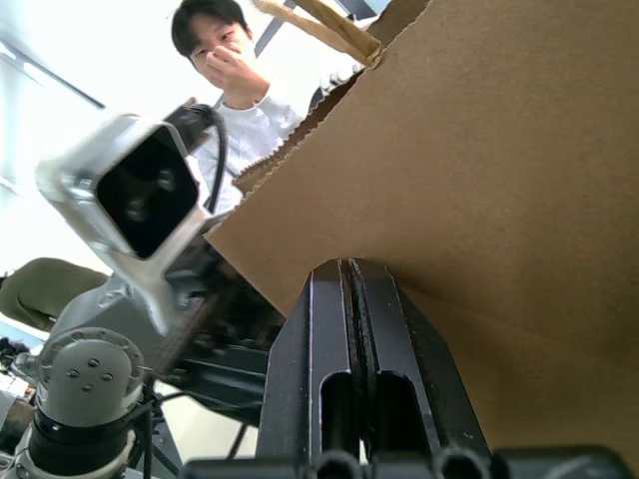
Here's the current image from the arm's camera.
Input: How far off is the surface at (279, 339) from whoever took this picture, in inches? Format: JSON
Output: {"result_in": 2.8}
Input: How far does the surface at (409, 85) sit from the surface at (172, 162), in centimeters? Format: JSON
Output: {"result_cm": 8.9}
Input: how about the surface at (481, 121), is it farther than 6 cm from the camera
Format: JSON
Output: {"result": true}
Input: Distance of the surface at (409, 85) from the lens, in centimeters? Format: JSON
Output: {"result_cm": 8.4}
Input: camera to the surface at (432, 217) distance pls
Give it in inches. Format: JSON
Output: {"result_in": 3.6}
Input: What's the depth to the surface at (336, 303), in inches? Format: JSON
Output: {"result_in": 3.0}
